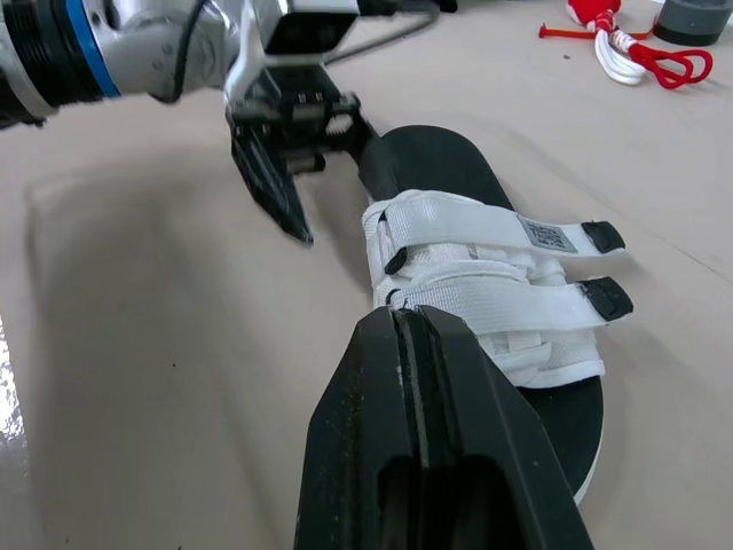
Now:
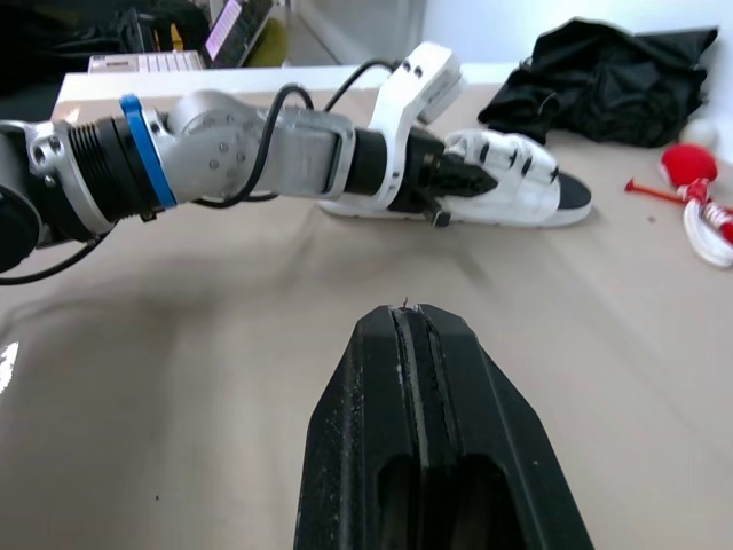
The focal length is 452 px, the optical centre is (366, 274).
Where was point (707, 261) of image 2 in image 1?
[619, 82]
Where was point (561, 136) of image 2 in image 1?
[471, 0]
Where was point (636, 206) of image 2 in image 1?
[550, 49]
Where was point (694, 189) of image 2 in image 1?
[601, 20]
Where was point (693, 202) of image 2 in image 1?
[602, 31]
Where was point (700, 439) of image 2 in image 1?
[625, 217]
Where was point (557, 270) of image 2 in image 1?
[485, 115]
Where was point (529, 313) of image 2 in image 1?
hidden
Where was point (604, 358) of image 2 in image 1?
[537, 175]
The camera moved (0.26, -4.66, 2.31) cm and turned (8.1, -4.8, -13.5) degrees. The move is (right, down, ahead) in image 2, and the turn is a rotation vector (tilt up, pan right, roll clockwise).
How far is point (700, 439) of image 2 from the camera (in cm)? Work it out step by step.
In image 1: (625, 217)
Lens distortion: small
Corrected for the turn = (625, 217) rotated by (-8.1, 4.8, 13.5) degrees = (677, 349)
Disparity in y = 349 - 439 = -90 px
Pixels from centre = 349 - 274 = 75 px
Depth = (focal length · move down - pixels from centre · move ahead) / disparity = (452 · (-4.66) - 75 · 2.31) / (-90) = (-2106.32 - 173.25) / (-90) = -2279.57 / (-90) = 25.3 cm
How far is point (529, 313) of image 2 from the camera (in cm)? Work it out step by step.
In image 1: hidden, so can't triangulate
Depth by eye ≈ 31.5 cm
